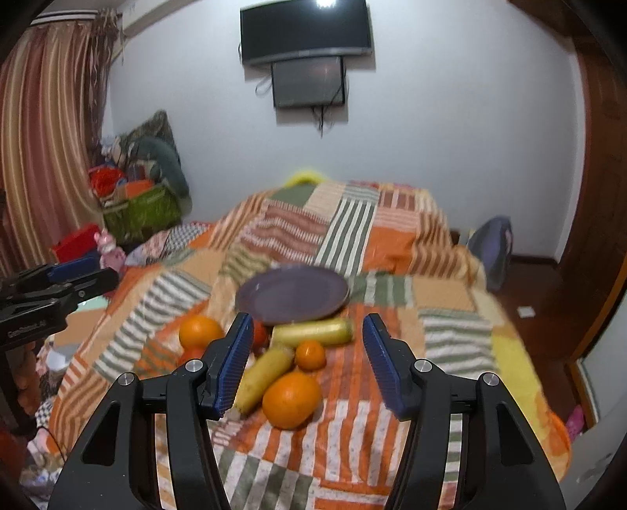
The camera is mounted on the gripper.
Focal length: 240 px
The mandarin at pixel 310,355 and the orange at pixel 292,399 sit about 8.3 cm from each other.
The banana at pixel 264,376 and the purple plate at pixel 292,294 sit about 19.5 cm from each other.
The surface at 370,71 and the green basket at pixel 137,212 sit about 158.9 cm from each other.
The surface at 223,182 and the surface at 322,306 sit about 139.5 cm from each other.
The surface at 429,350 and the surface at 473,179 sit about 138.4 cm from each other.
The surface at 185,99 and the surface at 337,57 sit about 100.9 cm from each other.
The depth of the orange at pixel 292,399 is 19.5 cm.
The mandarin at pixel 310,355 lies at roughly 27.5 cm from the camera.
